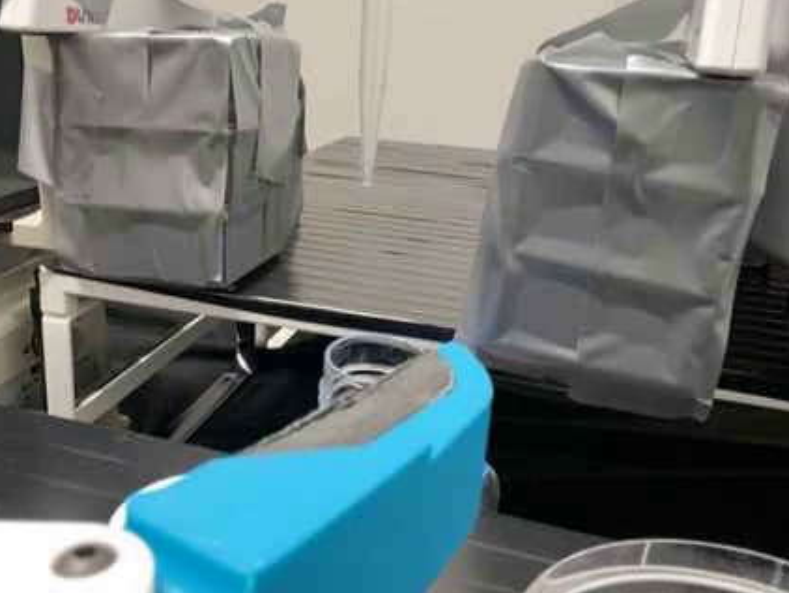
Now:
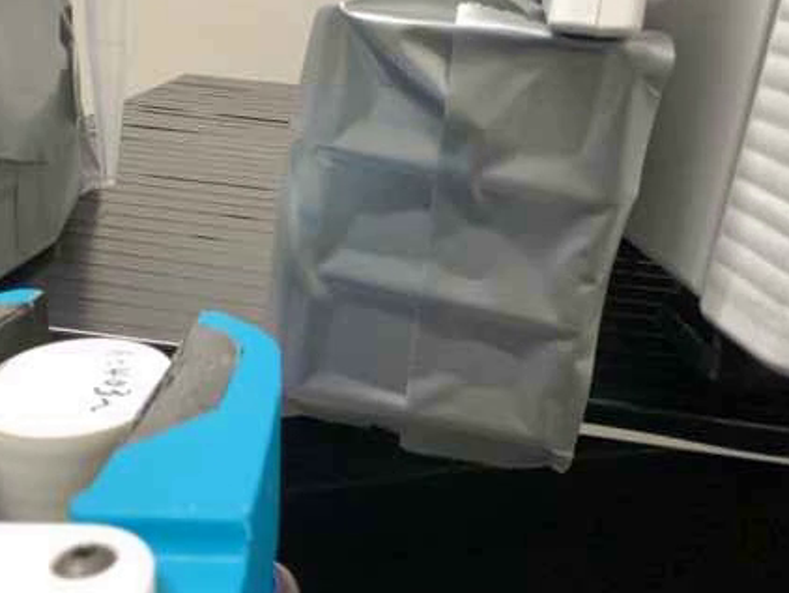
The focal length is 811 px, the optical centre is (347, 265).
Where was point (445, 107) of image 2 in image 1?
[617, 128]
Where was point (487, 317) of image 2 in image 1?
[643, 287]
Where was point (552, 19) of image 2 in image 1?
[698, 64]
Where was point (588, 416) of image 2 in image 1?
[722, 379]
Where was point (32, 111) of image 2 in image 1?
[281, 146]
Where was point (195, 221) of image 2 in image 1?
[382, 241]
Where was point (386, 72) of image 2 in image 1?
[572, 103]
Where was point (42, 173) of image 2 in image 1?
[281, 193]
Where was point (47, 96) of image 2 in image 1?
[289, 137]
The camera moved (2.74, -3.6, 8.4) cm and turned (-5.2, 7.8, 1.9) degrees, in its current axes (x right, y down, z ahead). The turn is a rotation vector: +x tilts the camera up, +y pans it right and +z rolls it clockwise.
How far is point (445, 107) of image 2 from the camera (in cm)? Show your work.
Same point in image 1: (617, 128)
Lens distortion: small
Without the rotation = (617, 128) rotated by (5.2, -7.8, -1.9) degrees = (497, 50)
Shift in y = 50 − 107 = -57 px
Pixels from centre = 50 − 265 = -215 px
Depth = (focal length × move down − pixels from centre × move ahead) / shift = (811 × (-3.6) − (-215) × 8.4) / (-57) = (-2919.6 − (-1806)) / (-57) = -1113.6 / (-57) = 19.5 cm
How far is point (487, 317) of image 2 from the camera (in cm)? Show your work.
Same point in image 1: (643, 287)
Lens distortion: small
Without the rotation = (643, 287) rotated by (5.2, -7.8, -1.9) degrees = (523, 206)
Shift in y = 206 − 317 = -111 px
Pixels from centre = 206 − 265 = -59 px
Depth = (focal length × move down − pixels from centre × move ahead) / shift = (811 × (-3.6) − (-59) × 8.4) / (-111) = (-2919.6 − (-495.6)) / (-111) = -2424 / (-111) = 21.8 cm
